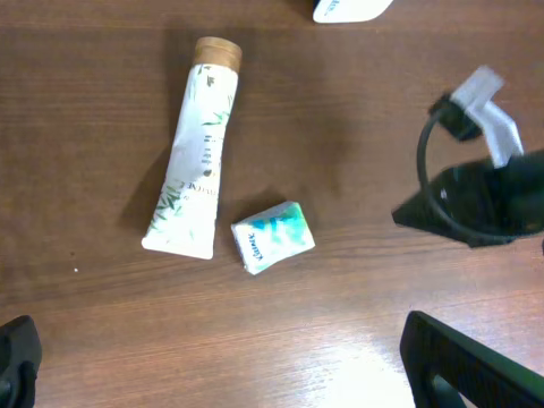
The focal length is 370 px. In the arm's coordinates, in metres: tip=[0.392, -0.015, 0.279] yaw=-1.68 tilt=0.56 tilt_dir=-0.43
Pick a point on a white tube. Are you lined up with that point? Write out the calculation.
White tube: pixel (180, 232)
Going straight down, the gripper lands at: (166, 257)
Gap right in the picture ≈ 0.011 m
Gap up in the picture ≈ 0.026 m
Picture right, in the arm's axes = (cos(yaw), sin(yaw)) = (cos(-1.68), sin(-1.68)) = (-0.109, -0.994)
Picture up, in the arm's axes = (-sin(yaw), cos(yaw)) = (0.994, -0.109)
Move = gap right · picture right + gap up · picture up = 0.011 · (-0.109, -0.994) + 0.026 · (0.994, -0.109) = (0.025, -0.014) m
Goal = tip + move = (0.392, -0.015) + (0.025, -0.014) = (0.417, -0.029) m
Length of the move = √(0.025² + (-0.014)²) = 0.029 m
Lined up (within 0.02 m)? 0.029 ≥ 0.02, so no
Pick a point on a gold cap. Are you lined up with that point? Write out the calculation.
Gold cap: pixel (218, 51)
Going straight down, the gripper lands at: (166, 257)
Gap right in the picture ≈ 0.041 m
Gap up in the picture ≈ 0.199 m
Picture right, in the arm's axes = (cos(yaw), sin(yaw)) = (cos(-1.68), sin(-1.68)) = (-0.109, -0.994)
Picture up, in the arm's axes = (-sin(yaw), cos(yaw)) = (0.994, -0.109)
Move = gap right · picture right + gap up · picture up = 0.041 · (-0.109, -0.994) + 0.199 · (0.994, -0.109) = (0.193, -0.062) m
Goal = tip + move = (0.392, -0.015) + (0.193, -0.062) = (0.585, -0.077) m
Length of the move = √(0.193² + (-0.062)²) = 0.203 m
Lined up (within 0.02 m)? 0.203 ≥ 0.02, so no
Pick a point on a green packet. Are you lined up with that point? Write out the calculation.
Green packet: pixel (273, 236)
Going straight down, the gripper lands at: (166, 257)
Gap right in the picture ≈ 0.103 m
Gap up in the picture ≈ 0.024 m
Picture right, in the arm's axes = (cos(yaw), sin(yaw)) = (cos(-1.68), sin(-1.68)) = (-0.109, -0.994)
Picture up, in the arm's axes = (-sin(yaw), cos(yaw)) = (0.994, -0.109)
Move = gap right · picture right + gap up · picture up = 0.103 · (-0.109, -0.994) + 0.024 · (0.994, -0.109) = (0.013, -0.105) m
Goal = tip + move = (0.392, -0.015) + (0.013, -0.105) = (0.405, -0.120) m
Length of the move = √(0.013² + (-0.105)²) = 0.106 m
Lined up (within 0.02 m)? 0.106 ≥ 0.02, so no
